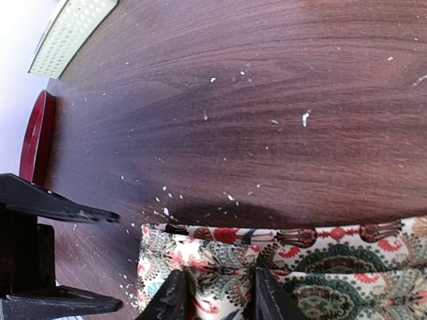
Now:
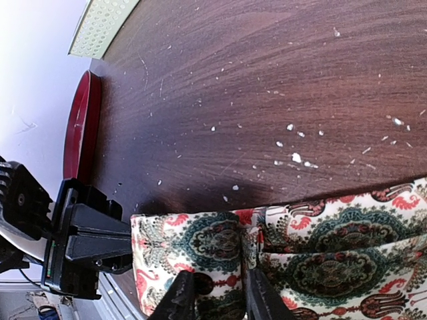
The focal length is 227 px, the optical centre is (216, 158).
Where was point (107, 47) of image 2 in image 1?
[64, 68]
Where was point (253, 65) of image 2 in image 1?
[151, 130]
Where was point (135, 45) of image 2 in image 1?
[83, 78]
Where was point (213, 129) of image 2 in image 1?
[123, 176]
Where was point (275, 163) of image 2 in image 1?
[156, 210]
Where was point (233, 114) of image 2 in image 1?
[135, 168]
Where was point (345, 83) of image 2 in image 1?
[203, 158]
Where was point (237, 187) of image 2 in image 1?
[135, 223]
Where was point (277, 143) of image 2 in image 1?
[158, 196]
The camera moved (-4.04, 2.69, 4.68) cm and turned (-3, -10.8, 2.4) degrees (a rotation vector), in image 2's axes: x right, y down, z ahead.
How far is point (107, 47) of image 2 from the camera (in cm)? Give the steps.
Same point in image 1: (64, 68)
Lens distortion: too large to triangulate
Depth by eye ≈ 40.2 cm
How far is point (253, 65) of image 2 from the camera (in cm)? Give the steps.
Same point in image 1: (151, 130)
Lens distortion: too large to triangulate
Depth by eye ≈ 12.6 cm
